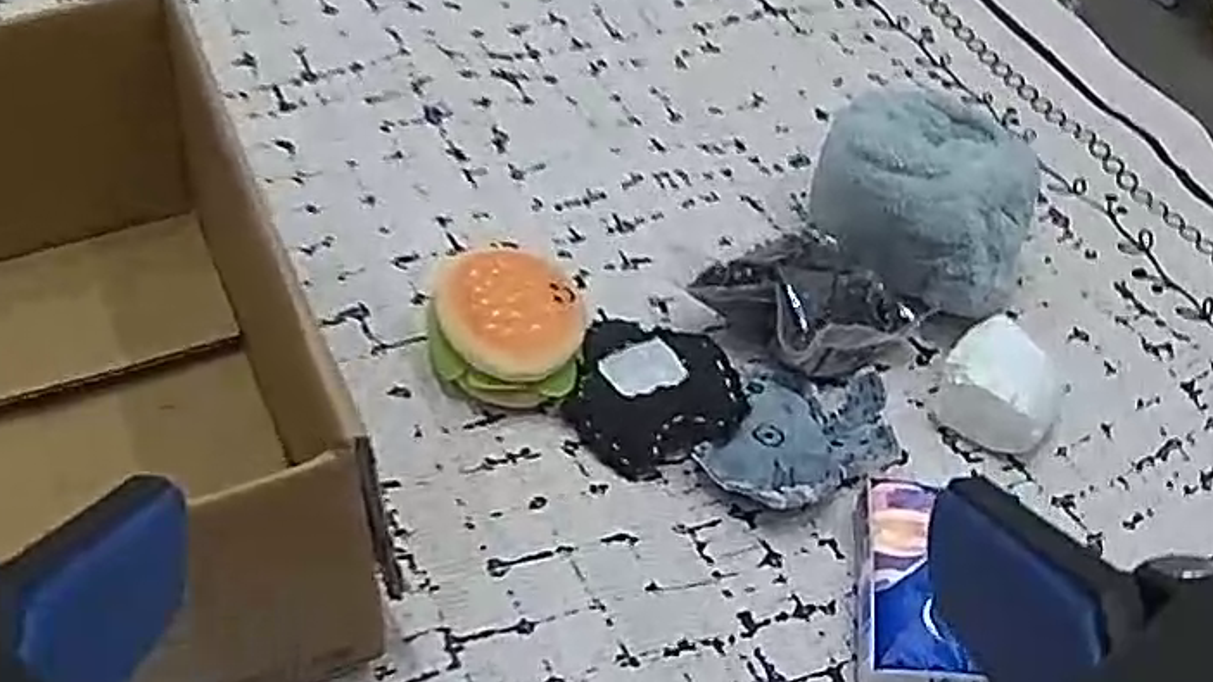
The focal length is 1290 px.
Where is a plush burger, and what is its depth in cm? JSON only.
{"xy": [503, 327], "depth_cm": 39.7}
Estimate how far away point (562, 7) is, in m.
0.602
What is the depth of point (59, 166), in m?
0.398
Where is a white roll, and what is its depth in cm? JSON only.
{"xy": [996, 384], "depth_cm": 41.0}
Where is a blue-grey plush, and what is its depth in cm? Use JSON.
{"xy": [793, 444], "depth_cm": 39.3}
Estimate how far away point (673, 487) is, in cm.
39.3
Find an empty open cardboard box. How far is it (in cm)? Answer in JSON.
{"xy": [11, 315], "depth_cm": 39.3}
